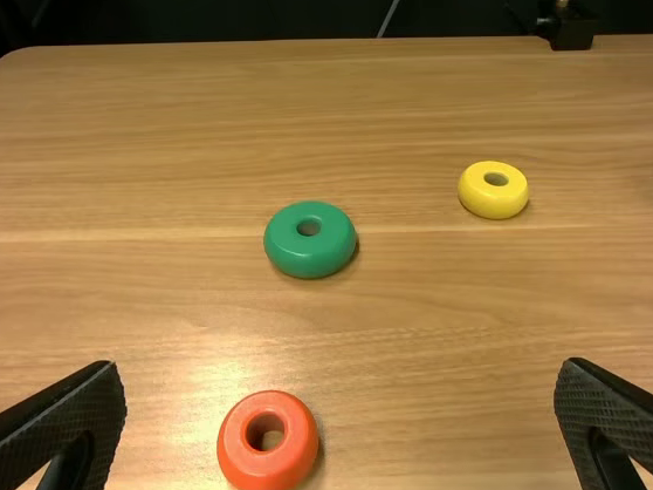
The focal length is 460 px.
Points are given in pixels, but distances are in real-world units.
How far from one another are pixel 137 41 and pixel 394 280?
506 millimetres

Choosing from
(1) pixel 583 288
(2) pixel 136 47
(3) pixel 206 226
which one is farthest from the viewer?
(2) pixel 136 47

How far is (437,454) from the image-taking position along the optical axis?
20.5 centimetres

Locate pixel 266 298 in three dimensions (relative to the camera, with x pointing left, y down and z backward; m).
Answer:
(0.035, 0.031, -0.272)

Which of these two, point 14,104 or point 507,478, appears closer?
point 507,478

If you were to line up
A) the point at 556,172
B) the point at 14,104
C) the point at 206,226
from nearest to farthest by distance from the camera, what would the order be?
the point at 206,226
the point at 556,172
the point at 14,104

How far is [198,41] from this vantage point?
606mm

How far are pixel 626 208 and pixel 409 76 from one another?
25.7cm

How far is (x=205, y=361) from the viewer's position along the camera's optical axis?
24.3cm

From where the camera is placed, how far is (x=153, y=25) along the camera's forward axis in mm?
596

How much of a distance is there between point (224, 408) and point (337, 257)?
0.104 m

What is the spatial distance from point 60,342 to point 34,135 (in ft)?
0.834

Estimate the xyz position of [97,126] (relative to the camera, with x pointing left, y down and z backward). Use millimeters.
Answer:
(214, -111, -426)

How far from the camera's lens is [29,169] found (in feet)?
1.238

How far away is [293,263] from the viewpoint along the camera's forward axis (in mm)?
272

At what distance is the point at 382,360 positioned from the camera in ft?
0.788

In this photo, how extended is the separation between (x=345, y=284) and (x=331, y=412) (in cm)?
8.1

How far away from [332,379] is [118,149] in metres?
0.288

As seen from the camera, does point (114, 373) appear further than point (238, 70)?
No

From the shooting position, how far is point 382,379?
0.232 meters

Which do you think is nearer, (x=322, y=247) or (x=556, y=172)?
(x=322, y=247)

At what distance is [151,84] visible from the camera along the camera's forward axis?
1.592 ft

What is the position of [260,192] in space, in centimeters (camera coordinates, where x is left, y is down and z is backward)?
(5.0, -3.9, -34.5)
